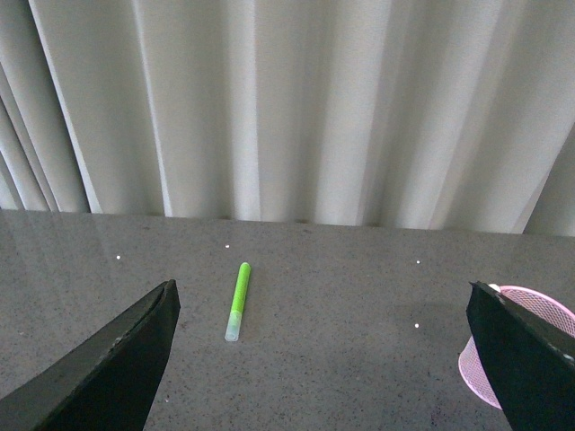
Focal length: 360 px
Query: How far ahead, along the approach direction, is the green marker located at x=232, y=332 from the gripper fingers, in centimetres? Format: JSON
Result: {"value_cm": 22.9}
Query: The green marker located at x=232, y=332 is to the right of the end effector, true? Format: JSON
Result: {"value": false}
